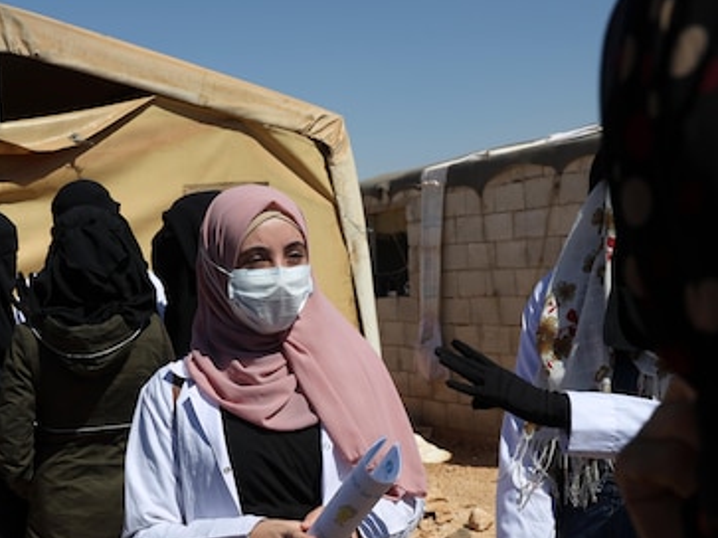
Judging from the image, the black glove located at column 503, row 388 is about 26 cm long.
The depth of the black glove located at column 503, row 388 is 246 cm.
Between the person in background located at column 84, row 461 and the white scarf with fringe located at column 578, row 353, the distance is 139 cm.
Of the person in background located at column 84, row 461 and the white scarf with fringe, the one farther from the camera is the person in background.
